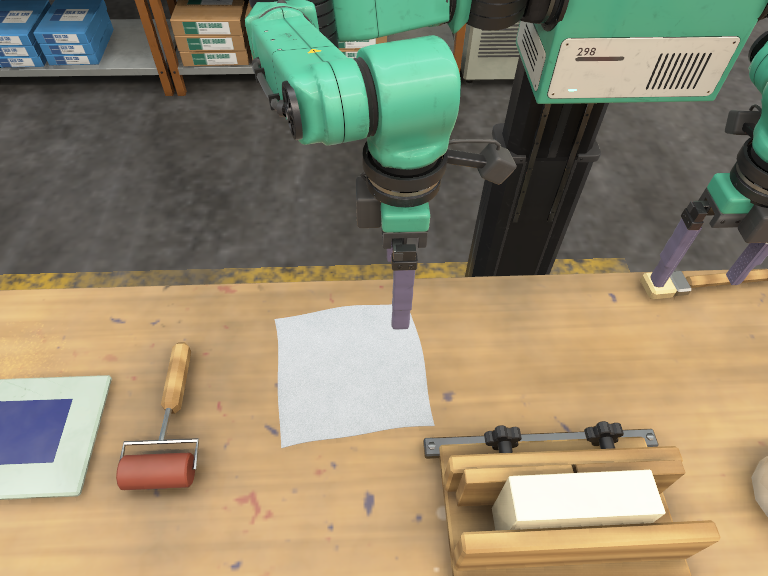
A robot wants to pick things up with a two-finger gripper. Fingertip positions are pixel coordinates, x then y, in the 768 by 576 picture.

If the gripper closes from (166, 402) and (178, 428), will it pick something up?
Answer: No

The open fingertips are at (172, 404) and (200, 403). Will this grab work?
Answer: No

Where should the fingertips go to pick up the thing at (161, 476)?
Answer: [[155, 416], [189, 414]]

